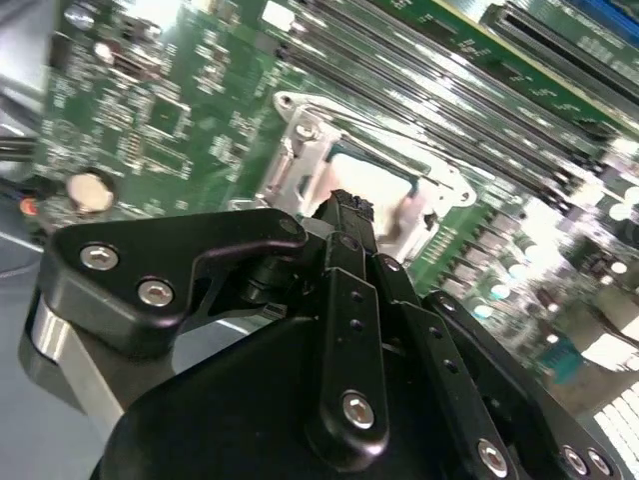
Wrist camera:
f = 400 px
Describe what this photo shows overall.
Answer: A black robotic gripper with several jointed fingers and metal screws reaches over a green circuit board. Beneath its fingertips is a processor socket with a metal frame, and long memory slots run diagonally beside it. The right side of the picture is brightly lit and a bit washed out.
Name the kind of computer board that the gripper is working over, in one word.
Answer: Motherboard
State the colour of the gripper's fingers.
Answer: The gripper's fingers are black.
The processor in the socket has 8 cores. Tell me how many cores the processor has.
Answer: The processor has 8 cores.
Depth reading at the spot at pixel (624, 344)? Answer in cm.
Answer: 19.2 cm.
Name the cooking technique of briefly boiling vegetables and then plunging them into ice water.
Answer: Blanching
